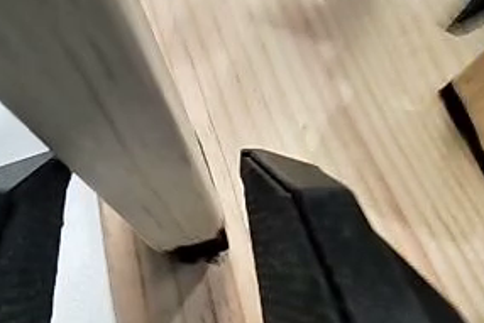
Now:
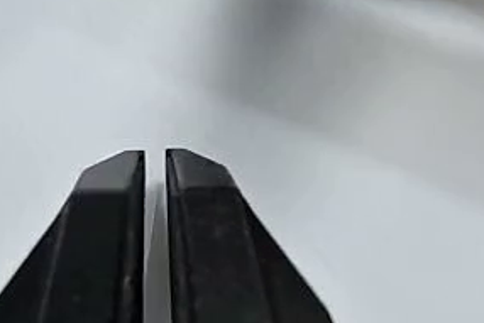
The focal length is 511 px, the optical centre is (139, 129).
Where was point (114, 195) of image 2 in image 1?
on the gripper
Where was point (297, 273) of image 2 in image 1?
on the gripper
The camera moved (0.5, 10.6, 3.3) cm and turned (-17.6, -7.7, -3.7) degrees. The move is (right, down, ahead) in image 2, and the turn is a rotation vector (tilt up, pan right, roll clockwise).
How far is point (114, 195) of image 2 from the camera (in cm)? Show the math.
In image 1: it moves with the camera, so can't triangulate
Depth ≈ 7.5 cm
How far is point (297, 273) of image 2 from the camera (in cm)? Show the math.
In image 1: it moves with the camera, so can't triangulate
Depth ≈ 6.4 cm
